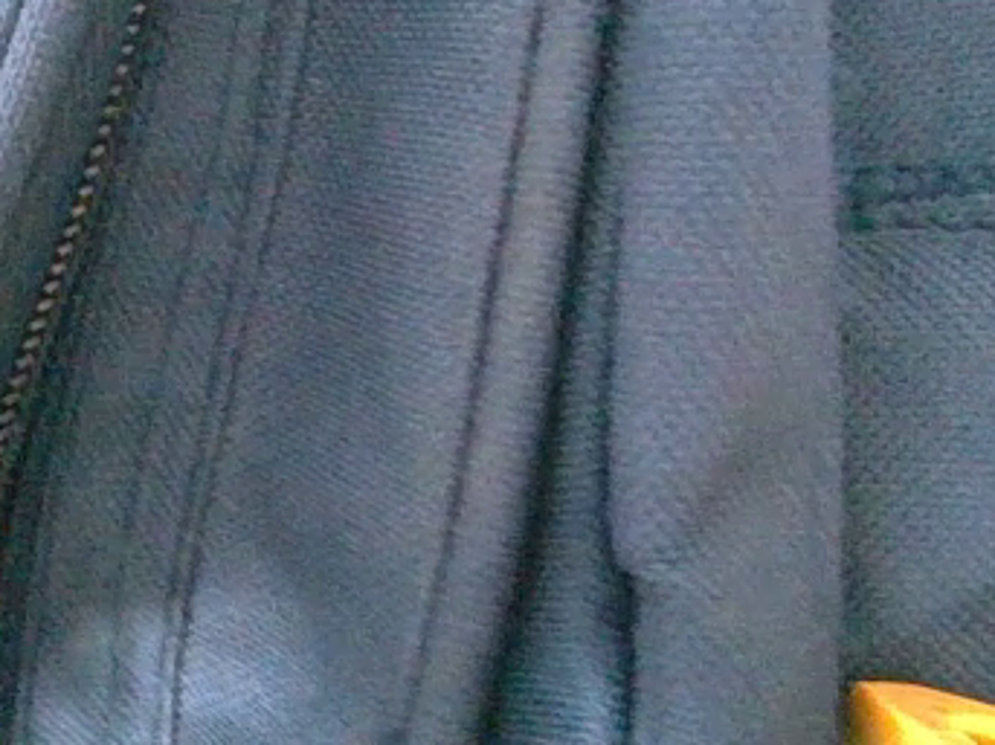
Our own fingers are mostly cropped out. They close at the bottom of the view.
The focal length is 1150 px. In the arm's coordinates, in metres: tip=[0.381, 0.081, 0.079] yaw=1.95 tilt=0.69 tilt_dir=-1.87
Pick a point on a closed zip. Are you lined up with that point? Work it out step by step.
Closed zip: pixel (15, 398)
Going straight down, the gripper lands at: (382, 734)
Offset right in the image ≈ -0.029 m
Offset up in the image ≈ 0.028 m
Image right, in the arm's axes = (cos(yaw), sin(yaw)) = (cos(1.95), sin(1.95)) = (-0.370, 0.929)
Image up, in the arm's axes = (-sin(yaw), cos(yaw)) = (-0.929, -0.370)
Move = offset right · image right + offset up · image up = -0.029 · (-0.370, 0.929) + 0.028 · (-0.929, -0.370) = (-0.015, -0.037) m
New position = tip + move = (0.381, 0.081) + (-0.015, -0.037) = (0.366, 0.044) m
Length of the move = √((-0.015)² + (-0.037)²) = 0.040 m
Lined up (within 0.02 m)? 0.040 ≥ 0.02, so no
